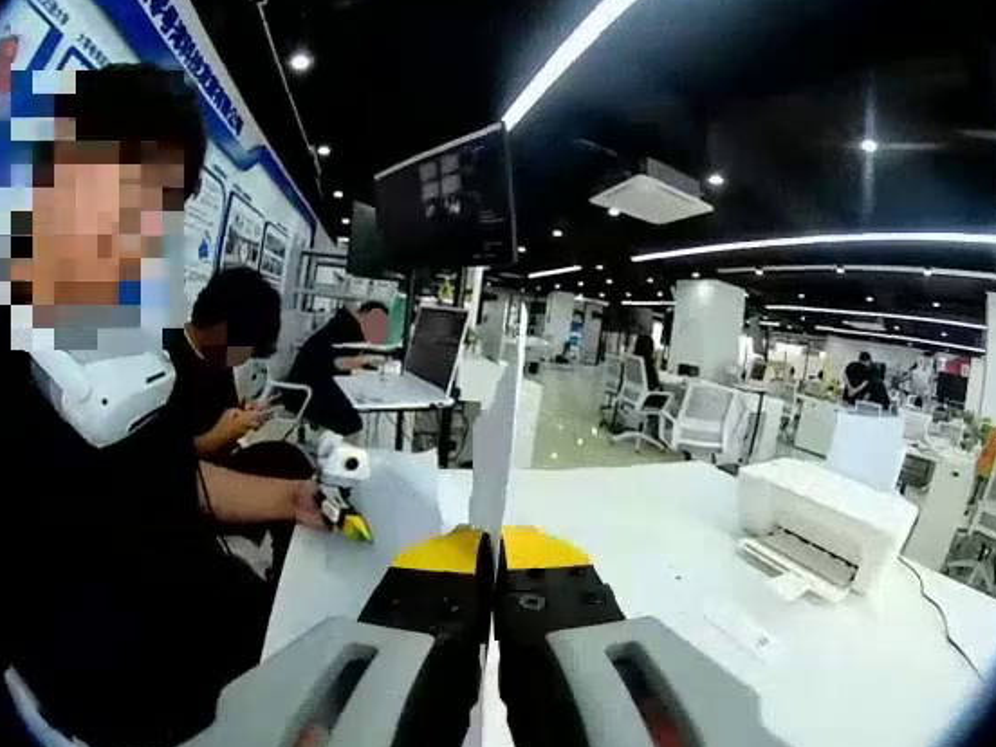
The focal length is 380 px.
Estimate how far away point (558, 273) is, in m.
5.439
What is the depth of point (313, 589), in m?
0.386
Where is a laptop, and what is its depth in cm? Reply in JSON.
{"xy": [424, 383], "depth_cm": 110.1}
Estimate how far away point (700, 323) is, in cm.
560.8
